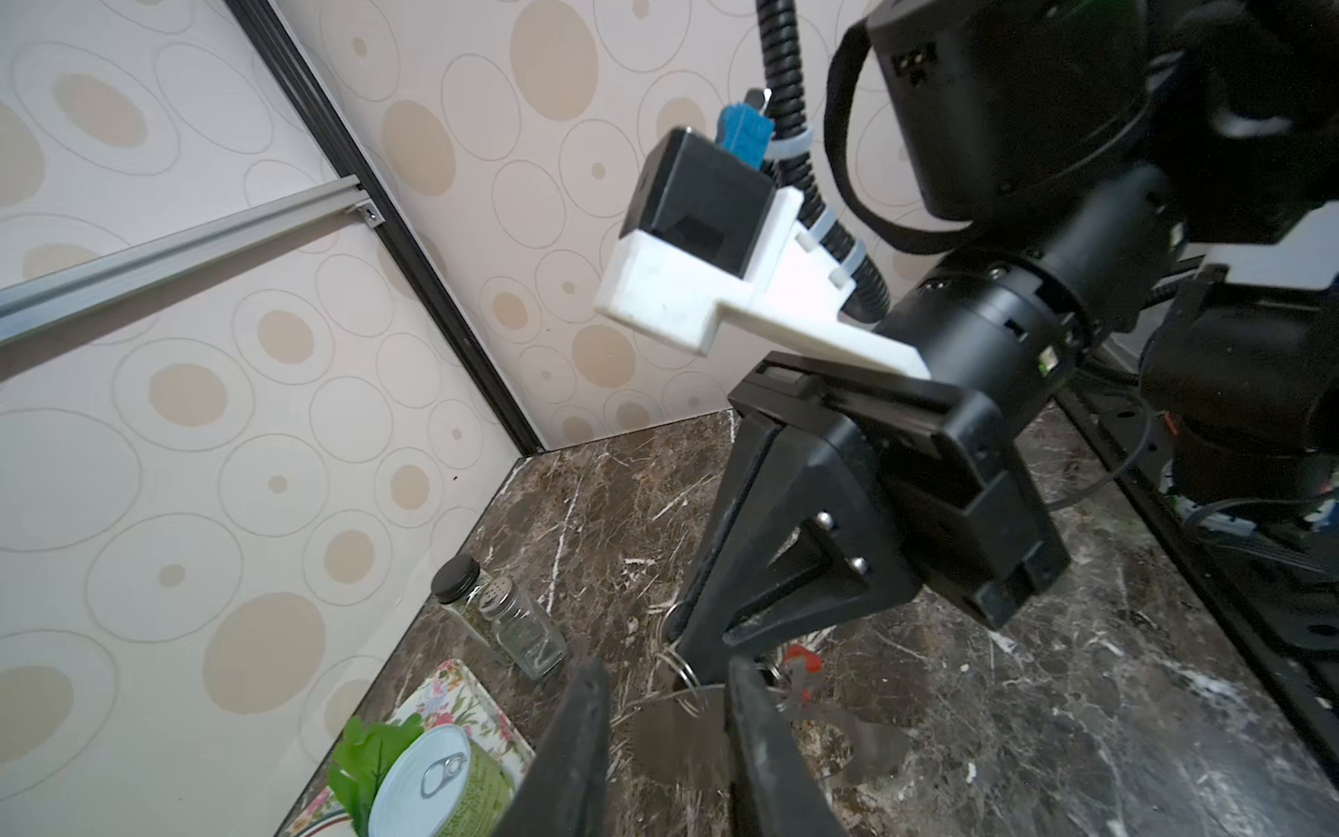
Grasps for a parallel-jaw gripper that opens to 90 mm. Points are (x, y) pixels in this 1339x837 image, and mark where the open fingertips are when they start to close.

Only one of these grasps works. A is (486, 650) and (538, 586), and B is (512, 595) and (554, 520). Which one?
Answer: A

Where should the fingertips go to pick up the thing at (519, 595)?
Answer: [[455, 642], [511, 558]]

